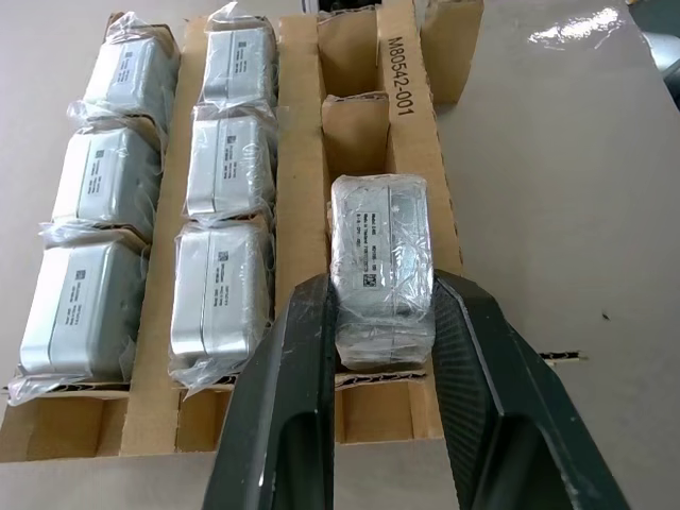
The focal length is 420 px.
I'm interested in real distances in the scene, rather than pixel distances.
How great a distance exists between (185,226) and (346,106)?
72 mm

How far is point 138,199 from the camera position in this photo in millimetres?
145

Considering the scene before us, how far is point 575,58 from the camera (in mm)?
214

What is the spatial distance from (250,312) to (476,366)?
67 millimetres

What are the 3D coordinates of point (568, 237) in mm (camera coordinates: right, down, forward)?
(93, -9, 169)

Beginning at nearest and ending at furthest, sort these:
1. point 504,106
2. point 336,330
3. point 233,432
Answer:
1. point 233,432
2. point 336,330
3. point 504,106

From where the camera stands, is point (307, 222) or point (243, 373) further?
point (307, 222)

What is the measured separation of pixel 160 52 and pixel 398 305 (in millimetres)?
154

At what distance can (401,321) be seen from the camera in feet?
0.302

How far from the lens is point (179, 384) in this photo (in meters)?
0.123

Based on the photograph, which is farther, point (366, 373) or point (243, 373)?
point (366, 373)

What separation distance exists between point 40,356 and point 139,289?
1.29 inches

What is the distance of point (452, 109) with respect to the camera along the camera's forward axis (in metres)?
0.203

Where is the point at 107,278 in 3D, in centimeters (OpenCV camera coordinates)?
(-7.1, 0.6, 12.6)

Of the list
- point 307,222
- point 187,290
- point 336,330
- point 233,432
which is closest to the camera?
point 233,432

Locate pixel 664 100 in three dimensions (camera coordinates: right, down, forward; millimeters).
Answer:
(157, -77, 199)

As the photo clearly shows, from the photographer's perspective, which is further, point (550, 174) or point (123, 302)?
point (550, 174)

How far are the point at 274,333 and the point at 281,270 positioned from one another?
2.38 inches

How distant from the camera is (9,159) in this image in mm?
192

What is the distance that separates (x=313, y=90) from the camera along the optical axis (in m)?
0.167

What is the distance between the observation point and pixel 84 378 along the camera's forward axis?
0.377 feet

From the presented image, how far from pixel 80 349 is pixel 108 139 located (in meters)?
0.075

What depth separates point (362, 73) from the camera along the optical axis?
0.630 feet
